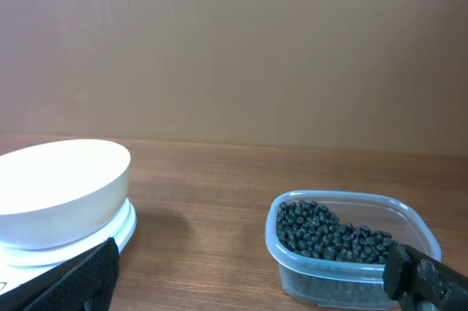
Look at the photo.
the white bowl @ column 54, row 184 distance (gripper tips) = 38.8 cm
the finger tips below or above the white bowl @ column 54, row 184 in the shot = below
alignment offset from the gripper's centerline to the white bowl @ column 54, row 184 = 27.1 cm to the left and 12.1 cm down
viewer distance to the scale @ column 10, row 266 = 28.7 cm
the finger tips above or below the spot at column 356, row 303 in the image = above
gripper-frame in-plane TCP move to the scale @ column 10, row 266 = 25.3 cm to the left and 15.3 cm down
